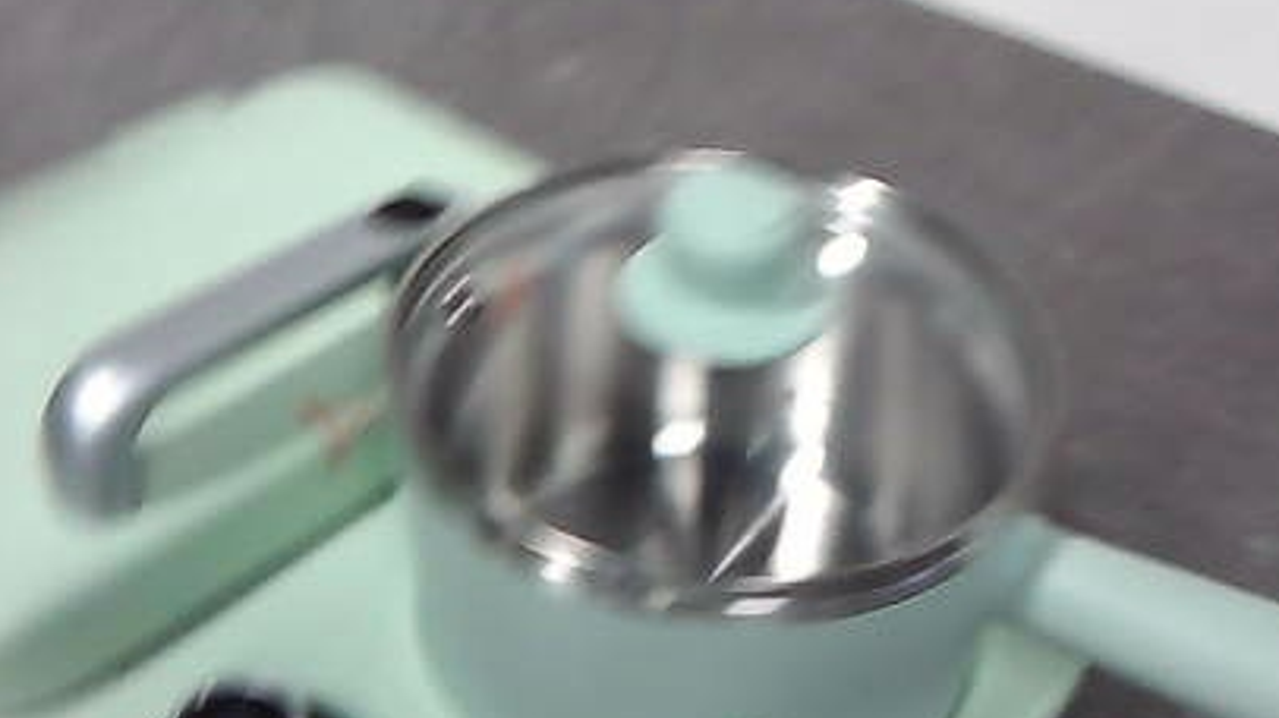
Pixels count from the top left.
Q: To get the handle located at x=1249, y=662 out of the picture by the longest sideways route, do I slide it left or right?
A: left
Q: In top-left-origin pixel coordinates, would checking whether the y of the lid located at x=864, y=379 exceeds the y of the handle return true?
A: no
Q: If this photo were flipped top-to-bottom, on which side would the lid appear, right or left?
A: right
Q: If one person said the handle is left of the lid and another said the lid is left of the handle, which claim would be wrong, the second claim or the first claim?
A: the first claim
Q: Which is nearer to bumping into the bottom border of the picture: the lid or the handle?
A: the handle
